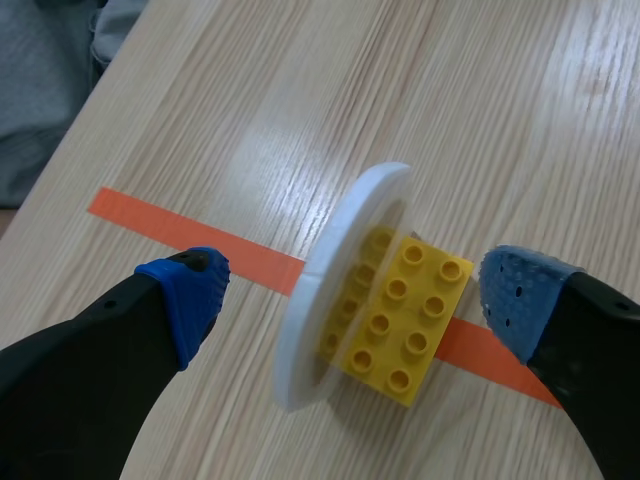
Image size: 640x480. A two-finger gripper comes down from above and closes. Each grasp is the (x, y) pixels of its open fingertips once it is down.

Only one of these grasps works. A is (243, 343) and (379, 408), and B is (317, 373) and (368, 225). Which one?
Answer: A

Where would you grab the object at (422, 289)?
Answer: [[255, 323], [458, 215]]

